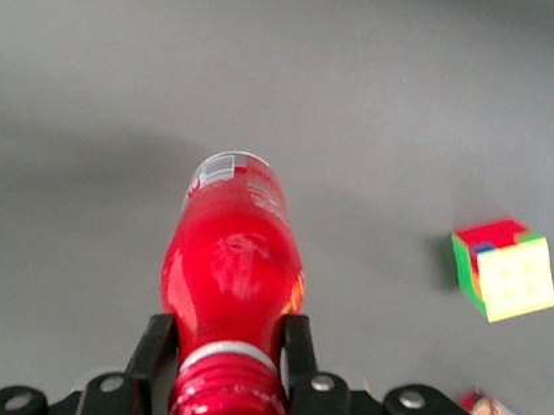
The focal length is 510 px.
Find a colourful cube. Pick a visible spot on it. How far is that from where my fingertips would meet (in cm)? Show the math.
Where the fingertips would meet: at (223, 343), depth ≈ 15.5 cm
Colourful cube: at (501, 259), depth ≈ 40.5 cm
Ahead = object depth − fingertip depth = 40.5 − 15.5 = 25.0 cm
Right of the fingertips ≈ 20.6 cm
Down from the fingertips ≈ 2.0 cm
Straight-line distance = √(ahead² + right² + down²) = √(25.0² + 20.6² + 2.0²) = 32.5 cm
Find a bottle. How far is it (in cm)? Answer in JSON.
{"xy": [232, 265], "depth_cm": 16.2}
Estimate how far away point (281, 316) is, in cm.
15.4
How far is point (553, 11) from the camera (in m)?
0.417
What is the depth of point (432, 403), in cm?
9.8
